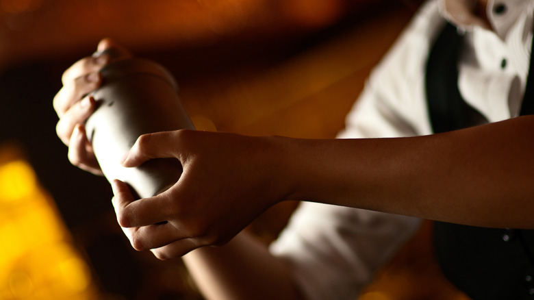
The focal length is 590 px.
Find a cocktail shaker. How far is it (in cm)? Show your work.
Position in the image: (135, 117)
Edges: (132, 58), (139, 198)
Apparent size = sqrt((139 - 132)^2 + (198 - 58)^2) = 140 px
Actual size ≈ 12.5 cm
Distance = focal length * actual size / apparent size = 590 * 12.5 / 140 = 52.7 cm
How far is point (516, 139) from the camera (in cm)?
47.2
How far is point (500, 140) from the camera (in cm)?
47.4
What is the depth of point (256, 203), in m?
0.496
